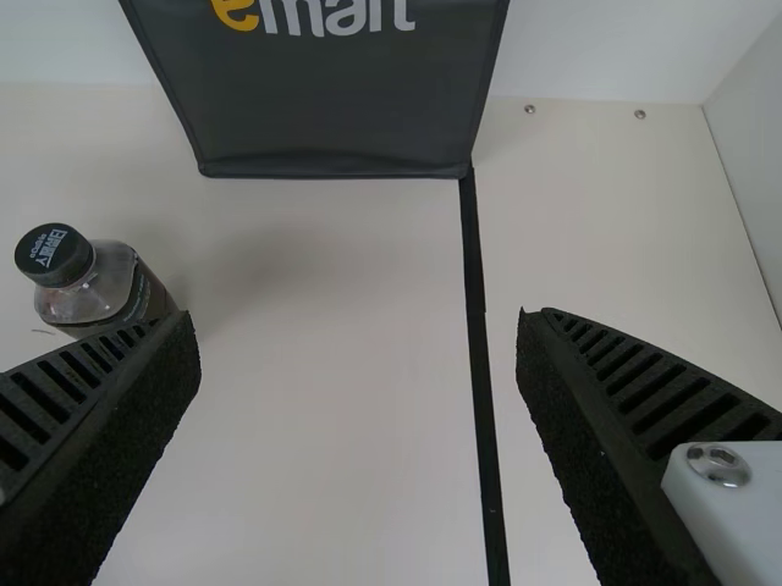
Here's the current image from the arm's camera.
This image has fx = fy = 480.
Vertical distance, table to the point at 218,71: 14 cm.
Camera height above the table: 43 cm.
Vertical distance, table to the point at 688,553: 37 cm.
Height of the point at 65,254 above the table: 16 cm.
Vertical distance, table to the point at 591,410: 35 cm.
